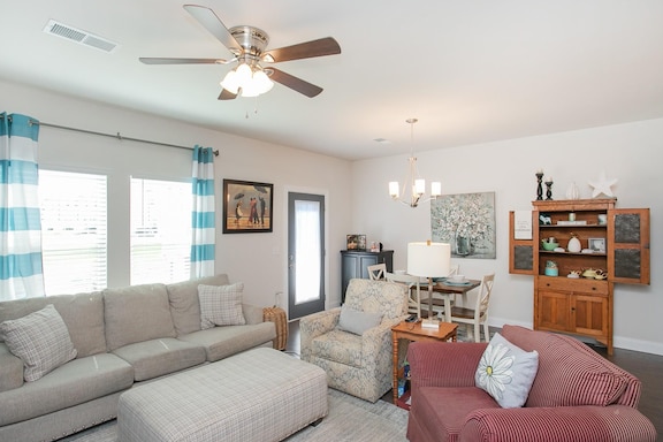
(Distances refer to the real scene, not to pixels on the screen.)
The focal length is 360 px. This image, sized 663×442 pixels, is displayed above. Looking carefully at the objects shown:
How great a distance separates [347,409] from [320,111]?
2772 millimetres

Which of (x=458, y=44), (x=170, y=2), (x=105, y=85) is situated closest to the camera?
(x=170, y=2)

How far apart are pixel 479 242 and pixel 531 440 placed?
4136 millimetres

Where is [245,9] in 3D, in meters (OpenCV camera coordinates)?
(-0.47, -1.15, 1.97)

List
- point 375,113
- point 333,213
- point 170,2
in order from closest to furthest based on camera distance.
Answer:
point 170,2 < point 375,113 < point 333,213

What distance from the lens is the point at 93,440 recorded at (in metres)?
2.50

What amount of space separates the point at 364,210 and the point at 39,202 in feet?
15.5

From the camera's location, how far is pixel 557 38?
90.7 inches

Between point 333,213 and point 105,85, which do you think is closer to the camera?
point 105,85

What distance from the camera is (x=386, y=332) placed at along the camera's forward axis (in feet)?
10.1

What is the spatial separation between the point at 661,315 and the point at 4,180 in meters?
6.65

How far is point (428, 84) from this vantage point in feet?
10.0

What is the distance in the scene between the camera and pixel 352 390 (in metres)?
3.08

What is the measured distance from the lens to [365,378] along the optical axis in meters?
2.99

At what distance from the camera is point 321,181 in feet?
20.1

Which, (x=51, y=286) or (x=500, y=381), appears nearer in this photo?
(x=500, y=381)

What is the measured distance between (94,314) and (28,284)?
1.87 feet

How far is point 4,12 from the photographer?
1973 millimetres

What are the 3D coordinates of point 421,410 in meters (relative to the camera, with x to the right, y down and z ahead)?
(0.55, 1.16, 2.25)

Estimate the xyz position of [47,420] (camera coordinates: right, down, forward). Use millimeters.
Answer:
(-1878, 1321, 2395)

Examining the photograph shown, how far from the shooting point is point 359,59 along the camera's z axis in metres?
2.57

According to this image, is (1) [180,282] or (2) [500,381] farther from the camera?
(1) [180,282]

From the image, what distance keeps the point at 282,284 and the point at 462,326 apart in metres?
2.58
